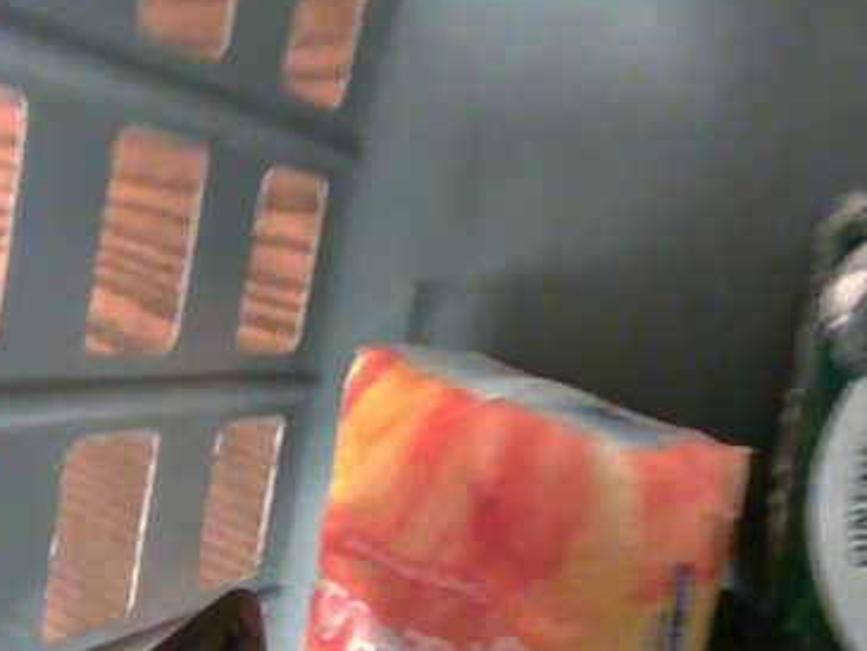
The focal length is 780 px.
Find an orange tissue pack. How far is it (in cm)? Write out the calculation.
Location: (532, 513)
Edges: (321, 560), (705, 631)
Size in pixels = sqrt((705 - 321)**2 + (631 - 560)**2) = 391 px
True size ~ 4.3 cm
Depth = focal length * true size / size in pixels = 780 * 4.3 / 391 = 8.6 cm
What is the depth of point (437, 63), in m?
0.12
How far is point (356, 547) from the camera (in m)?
0.09
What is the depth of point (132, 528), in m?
0.10
